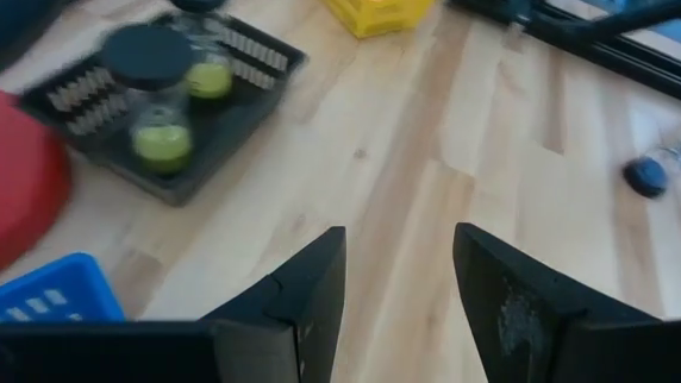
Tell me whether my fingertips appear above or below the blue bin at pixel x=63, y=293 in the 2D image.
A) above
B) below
A
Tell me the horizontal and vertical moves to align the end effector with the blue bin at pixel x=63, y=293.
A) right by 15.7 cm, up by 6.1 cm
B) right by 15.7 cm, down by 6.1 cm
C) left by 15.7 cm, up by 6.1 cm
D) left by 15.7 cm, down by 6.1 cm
D
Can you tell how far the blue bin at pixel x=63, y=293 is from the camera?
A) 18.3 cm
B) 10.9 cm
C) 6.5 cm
A
